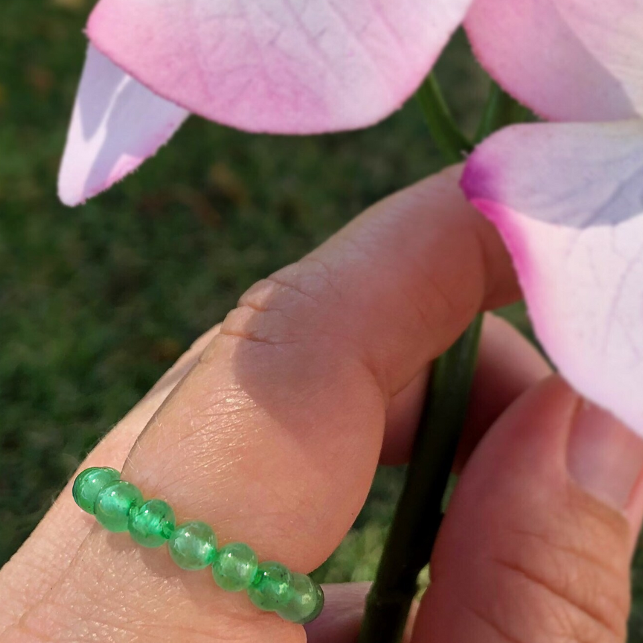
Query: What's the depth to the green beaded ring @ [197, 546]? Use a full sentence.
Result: The distance between the lens and the green beaded ring @ [197, 546] is 9.2 centimeters.
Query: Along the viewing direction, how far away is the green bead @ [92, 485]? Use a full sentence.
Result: The range from the camera to the green bead @ [92, 485] is 9.6 centimeters.
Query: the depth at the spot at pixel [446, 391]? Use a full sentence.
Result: From the viewpoint of this photo, the spot at pixel [446, 391] is 11.1 centimeters away.
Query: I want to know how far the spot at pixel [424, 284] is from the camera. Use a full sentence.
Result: The camera's distance to the spot at pixel [424, 284] comes out to 11.2 centimeters.
